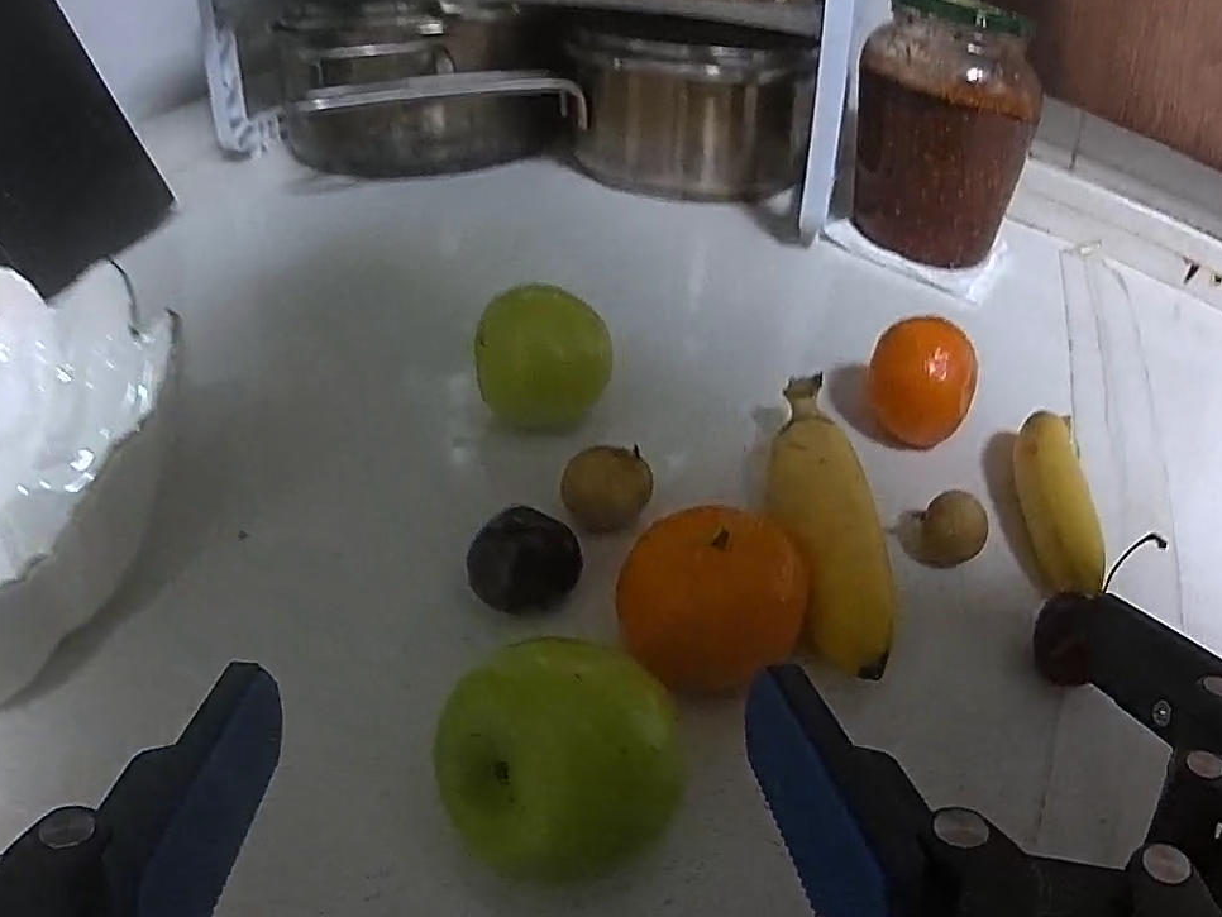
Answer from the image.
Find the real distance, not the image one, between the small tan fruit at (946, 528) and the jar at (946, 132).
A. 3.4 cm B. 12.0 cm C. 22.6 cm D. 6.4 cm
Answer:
C.
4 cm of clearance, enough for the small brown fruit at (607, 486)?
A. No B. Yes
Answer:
B.
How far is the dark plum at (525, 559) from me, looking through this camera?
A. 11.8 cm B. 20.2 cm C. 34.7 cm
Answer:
B.
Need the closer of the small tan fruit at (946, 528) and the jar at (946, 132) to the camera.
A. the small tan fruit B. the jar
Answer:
A.
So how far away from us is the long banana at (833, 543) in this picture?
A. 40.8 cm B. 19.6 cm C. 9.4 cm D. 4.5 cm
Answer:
B.
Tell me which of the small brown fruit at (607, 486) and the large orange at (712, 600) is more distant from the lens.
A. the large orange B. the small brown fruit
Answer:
B.
